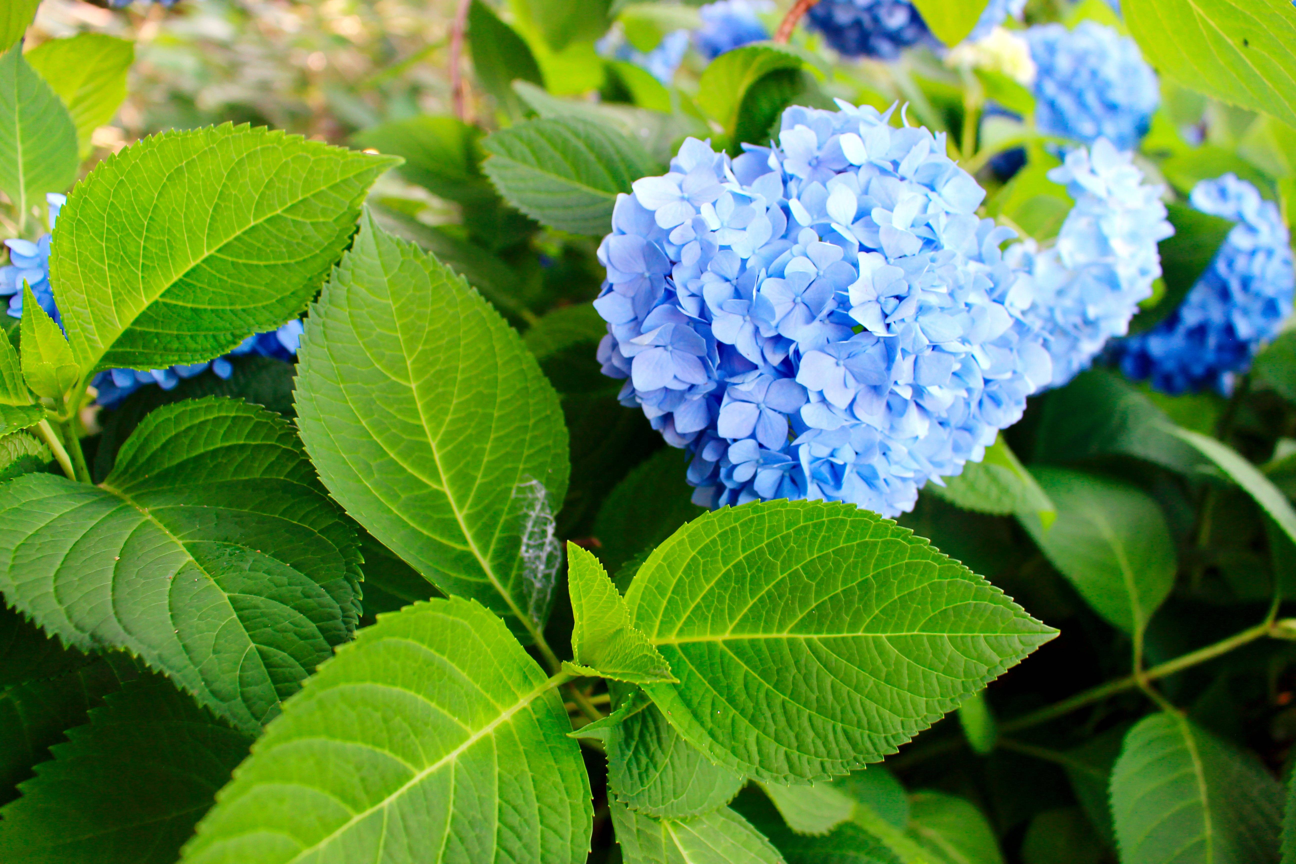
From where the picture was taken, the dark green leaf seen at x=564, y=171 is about 39.2 cm away.
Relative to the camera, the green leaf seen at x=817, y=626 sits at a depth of 29.4 cm.
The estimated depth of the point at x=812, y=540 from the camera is 29.7 cm.
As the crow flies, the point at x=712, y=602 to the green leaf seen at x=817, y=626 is 3.3 cm.
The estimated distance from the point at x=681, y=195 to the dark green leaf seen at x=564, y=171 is 8.9 cm.
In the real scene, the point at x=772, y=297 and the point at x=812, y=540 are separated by 7.4 cm, point to point.
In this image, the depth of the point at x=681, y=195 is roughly 31.9 cm.
